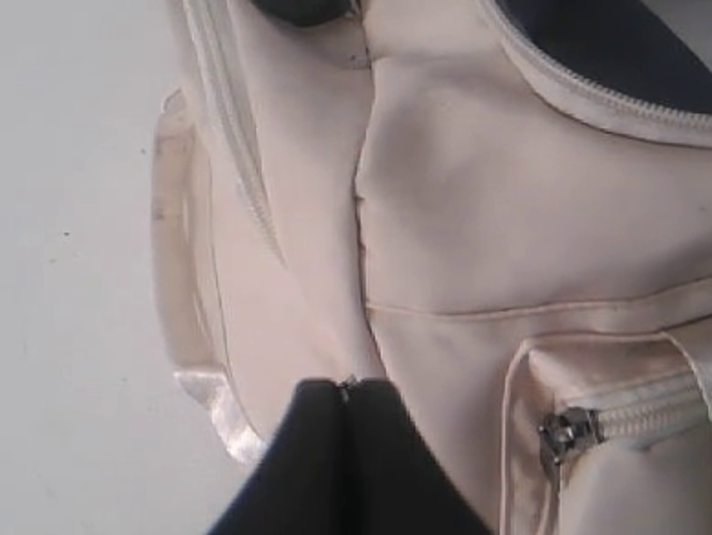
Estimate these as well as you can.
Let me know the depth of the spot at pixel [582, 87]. About 208 millimeters.
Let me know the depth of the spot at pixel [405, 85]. About 235 millimeters.
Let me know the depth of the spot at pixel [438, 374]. About 226 millimeters.
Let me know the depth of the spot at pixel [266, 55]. About 257 millimeters.
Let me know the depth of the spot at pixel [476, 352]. About 220 millimeters.
